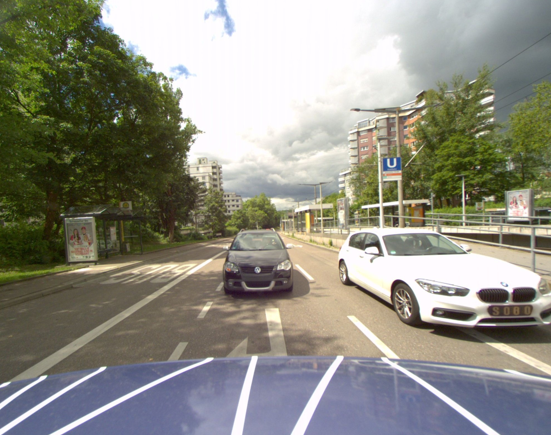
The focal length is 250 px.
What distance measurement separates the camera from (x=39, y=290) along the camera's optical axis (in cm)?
665

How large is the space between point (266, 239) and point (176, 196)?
26346mm

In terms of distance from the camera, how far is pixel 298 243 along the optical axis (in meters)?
25.7

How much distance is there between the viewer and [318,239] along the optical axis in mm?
21401

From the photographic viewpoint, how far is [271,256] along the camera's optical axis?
20.3 feet

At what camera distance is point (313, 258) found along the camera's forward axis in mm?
12994

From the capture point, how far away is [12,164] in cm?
582

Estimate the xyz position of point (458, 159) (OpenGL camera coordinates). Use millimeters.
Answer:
(27306, 8611, -41052)

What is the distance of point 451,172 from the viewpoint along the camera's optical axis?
139 feet

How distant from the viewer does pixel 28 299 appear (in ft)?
18.7

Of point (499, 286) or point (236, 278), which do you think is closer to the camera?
point (499, 286)

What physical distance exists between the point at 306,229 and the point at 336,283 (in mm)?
20327

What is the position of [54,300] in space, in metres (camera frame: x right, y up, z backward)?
(-5.83, -2.17, -6.06)

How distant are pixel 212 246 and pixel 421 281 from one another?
22756mm

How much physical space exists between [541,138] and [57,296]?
1458 inches

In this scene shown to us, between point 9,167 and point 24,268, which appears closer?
point 9,167

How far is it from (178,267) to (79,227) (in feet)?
15.7

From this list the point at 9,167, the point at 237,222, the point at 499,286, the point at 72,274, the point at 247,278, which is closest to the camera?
the point at 499,286

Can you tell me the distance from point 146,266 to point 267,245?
7686 millimetres

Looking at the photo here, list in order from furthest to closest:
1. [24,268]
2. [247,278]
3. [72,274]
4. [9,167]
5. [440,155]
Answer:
[440,155] > [24,268] > [72,274] > [9,167] > [247,278]

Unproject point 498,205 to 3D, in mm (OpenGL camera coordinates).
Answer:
(24477, 1199, -30379)

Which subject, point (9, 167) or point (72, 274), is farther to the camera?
point (72, 274)

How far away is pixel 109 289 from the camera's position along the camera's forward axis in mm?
7051
